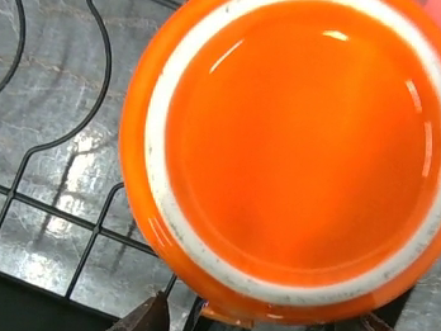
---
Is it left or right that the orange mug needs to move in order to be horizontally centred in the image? left
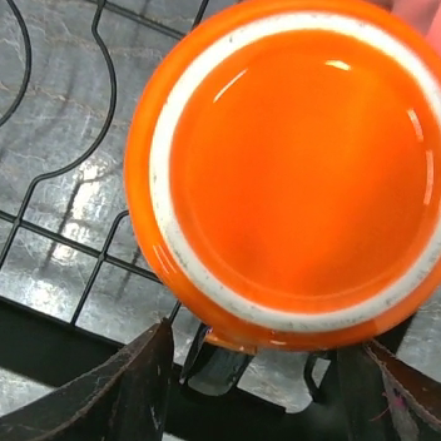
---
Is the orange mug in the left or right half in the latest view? right
